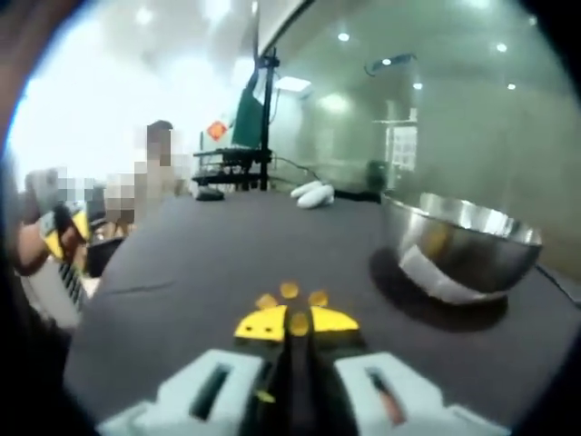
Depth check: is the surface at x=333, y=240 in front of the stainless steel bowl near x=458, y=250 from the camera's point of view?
Nope.

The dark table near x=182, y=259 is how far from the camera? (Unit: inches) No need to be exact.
8 in.

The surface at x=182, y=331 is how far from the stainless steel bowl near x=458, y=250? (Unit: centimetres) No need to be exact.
20 cm.

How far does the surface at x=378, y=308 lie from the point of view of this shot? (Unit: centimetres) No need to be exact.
15 cm.

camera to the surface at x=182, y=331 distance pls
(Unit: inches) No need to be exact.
4 in.

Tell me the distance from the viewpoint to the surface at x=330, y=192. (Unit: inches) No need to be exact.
21 in.

